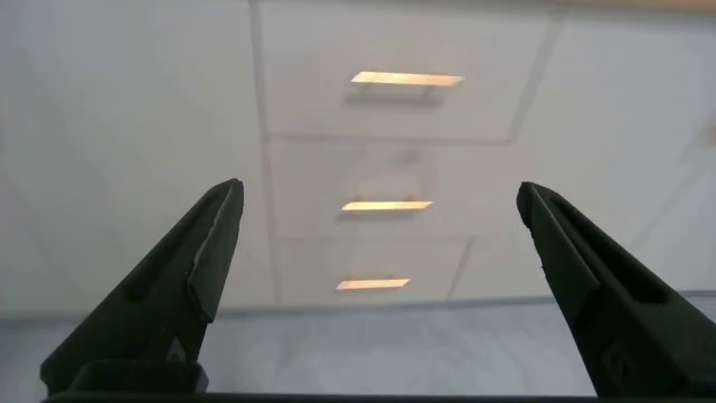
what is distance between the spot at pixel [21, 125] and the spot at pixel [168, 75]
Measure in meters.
Roughly 0.221 meters.
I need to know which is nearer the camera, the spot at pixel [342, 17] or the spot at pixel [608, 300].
Pretty sure it's the spot at pixel [608, 300].
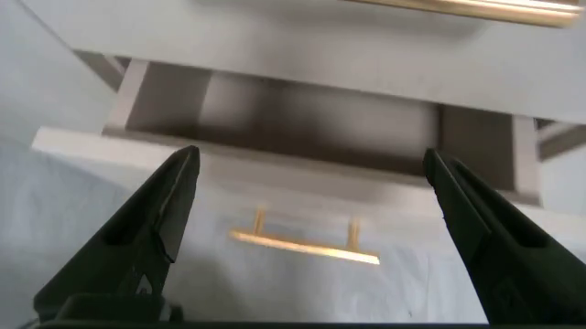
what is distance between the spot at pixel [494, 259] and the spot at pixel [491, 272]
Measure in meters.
Roughly 0.005 meters.
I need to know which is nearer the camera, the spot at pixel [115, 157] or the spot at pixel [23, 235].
Pretty sure it's the spot at pixel [115, 157].
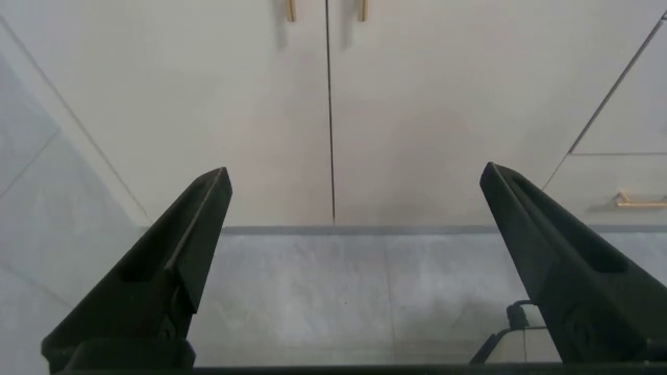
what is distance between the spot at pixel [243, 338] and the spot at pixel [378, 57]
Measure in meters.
Roughly 0.567 meters.
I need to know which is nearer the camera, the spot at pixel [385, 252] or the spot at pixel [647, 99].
Pretty sure it's the spot at pixel [647, 99].
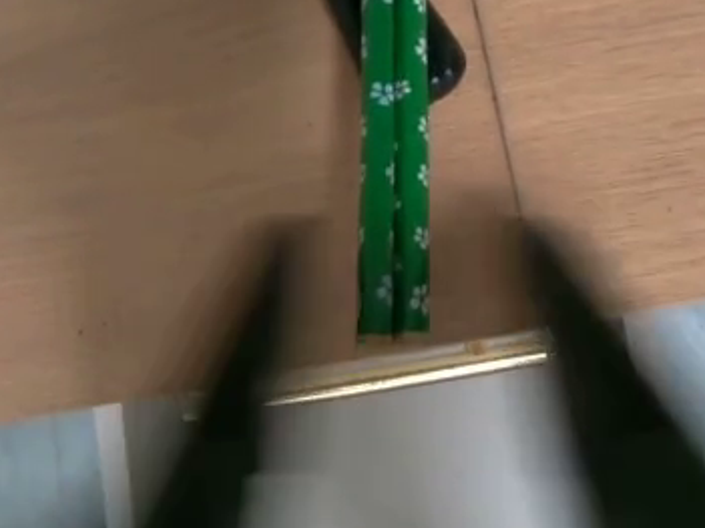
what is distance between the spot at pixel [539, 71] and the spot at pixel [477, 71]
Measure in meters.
Roughly 0.015 meters.
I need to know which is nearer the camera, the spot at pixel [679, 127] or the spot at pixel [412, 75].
Pretty sure it's the spot at pixel [412, 75].
